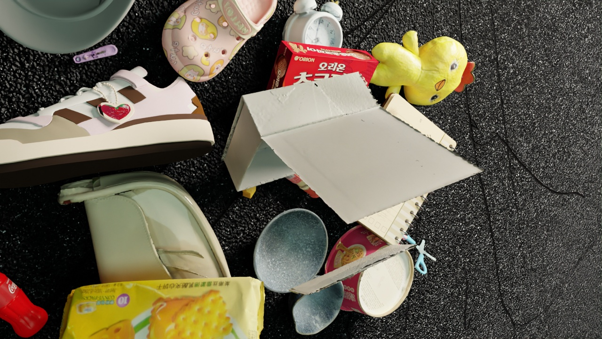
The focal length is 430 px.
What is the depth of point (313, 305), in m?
0.717
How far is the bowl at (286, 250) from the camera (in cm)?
69.4
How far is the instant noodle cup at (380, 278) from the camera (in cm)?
80.6
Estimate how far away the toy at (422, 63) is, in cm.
76.9
